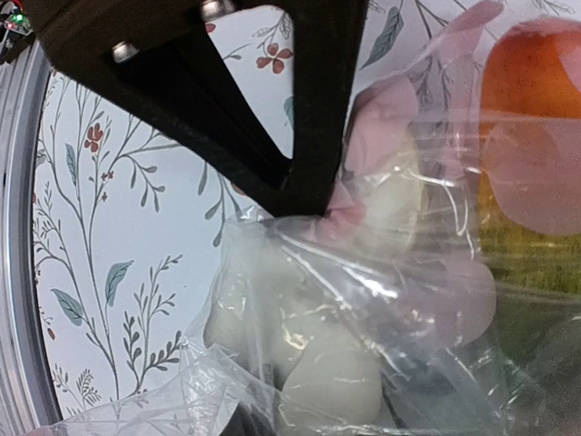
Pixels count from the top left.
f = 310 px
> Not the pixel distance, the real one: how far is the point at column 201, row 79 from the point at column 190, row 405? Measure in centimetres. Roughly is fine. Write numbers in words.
twelve centimetres
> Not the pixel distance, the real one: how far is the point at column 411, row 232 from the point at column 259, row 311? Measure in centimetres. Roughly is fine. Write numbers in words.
five centimetres
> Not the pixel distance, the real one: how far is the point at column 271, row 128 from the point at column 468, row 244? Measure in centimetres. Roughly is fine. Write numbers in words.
eight centimetres
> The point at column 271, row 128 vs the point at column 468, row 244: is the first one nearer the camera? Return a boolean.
false
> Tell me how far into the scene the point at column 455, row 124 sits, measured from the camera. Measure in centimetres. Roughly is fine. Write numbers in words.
ten centimetres
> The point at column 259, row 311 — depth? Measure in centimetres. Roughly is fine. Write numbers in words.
ten centimetres
